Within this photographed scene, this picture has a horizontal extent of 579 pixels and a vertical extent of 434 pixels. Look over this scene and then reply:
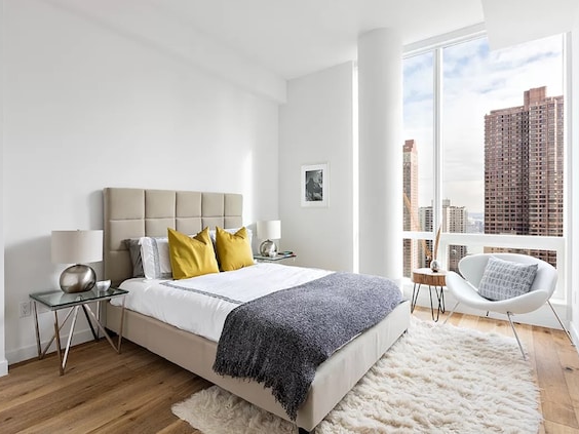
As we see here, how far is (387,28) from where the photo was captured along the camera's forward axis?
11.8 feet

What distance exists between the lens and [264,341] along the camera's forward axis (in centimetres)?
176

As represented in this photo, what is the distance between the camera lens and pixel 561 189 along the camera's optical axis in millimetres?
3251

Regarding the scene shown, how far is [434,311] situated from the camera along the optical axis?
370cm

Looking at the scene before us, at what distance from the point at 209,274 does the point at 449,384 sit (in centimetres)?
207

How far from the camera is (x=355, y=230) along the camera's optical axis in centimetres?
434

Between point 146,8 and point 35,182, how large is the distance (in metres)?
1.91

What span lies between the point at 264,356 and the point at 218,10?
10.7 ft

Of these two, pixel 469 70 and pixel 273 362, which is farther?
pixel 469 70

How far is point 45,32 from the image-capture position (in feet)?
8.85

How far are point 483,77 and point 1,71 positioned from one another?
4.44 m

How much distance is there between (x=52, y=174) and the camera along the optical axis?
8.96ft

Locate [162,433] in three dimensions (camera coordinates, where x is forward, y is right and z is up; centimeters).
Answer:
(172, -65, -112)

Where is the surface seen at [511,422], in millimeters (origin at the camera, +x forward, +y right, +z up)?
(1734, 1193, -1102)

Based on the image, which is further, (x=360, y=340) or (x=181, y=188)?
(x=181, y=188)

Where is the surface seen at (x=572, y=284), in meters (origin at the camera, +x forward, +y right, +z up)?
(3.00, 2.64, -0.63)

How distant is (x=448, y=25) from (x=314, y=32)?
144cm

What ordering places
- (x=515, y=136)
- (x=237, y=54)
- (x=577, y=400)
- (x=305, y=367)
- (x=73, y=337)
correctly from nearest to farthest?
(x=305, y=367) → (x=577, y=400) → (x=73, y=337) → (x=515, y=136) → (x=237, y=54)

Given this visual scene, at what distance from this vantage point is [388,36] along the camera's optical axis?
3599 millimetres

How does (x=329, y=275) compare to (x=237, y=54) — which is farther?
(x=237, y=54)

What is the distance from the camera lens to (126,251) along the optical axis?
3113 mm

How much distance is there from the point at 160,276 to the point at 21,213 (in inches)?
44.5

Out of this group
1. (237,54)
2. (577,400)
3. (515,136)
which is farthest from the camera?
(237,54)
